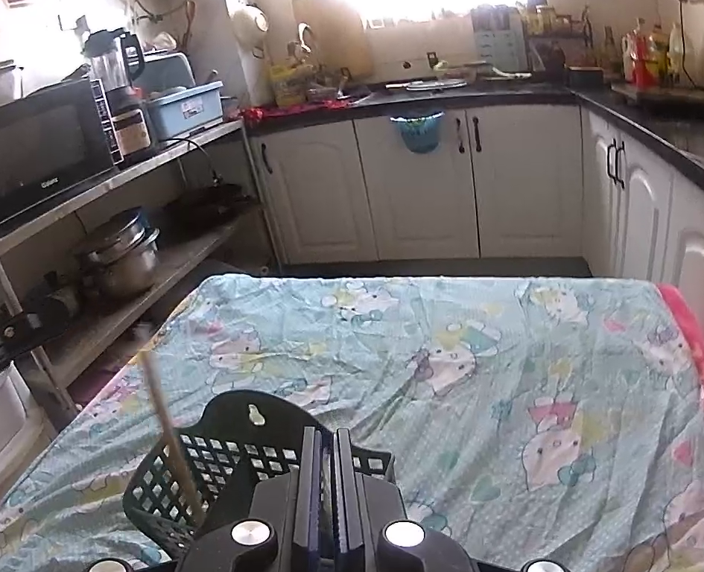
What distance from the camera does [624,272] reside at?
1079 millimetres

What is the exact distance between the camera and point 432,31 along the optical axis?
6.081 ft

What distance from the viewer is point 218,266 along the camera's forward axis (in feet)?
5.309

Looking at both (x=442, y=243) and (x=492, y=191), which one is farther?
(x=442, y=243)

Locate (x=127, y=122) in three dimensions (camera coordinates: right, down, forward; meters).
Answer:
(-0.639, -0.490, 1.154)

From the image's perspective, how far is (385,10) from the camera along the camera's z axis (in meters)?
1.907

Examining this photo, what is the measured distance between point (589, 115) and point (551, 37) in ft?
2.051

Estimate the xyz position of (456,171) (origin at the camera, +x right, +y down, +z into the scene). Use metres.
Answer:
(0.379, -0.418, 1.601)

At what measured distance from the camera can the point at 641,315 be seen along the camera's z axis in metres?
0.502

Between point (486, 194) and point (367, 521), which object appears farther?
point (486, 194)

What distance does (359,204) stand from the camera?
1.772m

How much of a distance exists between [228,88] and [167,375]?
1688mm

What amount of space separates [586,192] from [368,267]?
3.014 feet

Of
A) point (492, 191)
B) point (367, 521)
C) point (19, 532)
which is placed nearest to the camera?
point (367, 521)

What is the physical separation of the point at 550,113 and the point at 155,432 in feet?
4.957

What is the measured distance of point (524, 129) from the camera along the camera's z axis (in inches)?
57.25

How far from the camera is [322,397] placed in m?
0.489

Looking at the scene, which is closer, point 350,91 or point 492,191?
point 492,191

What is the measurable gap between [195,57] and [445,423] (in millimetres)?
2003

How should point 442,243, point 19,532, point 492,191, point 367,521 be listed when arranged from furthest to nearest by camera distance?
point 442,243 > point 492,191 > point 19,532 > point 367,521

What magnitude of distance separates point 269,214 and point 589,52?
1.563 metres

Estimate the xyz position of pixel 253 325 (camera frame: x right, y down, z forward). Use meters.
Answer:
(-0.143, 0.057, 0.653)

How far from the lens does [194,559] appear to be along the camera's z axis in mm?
64
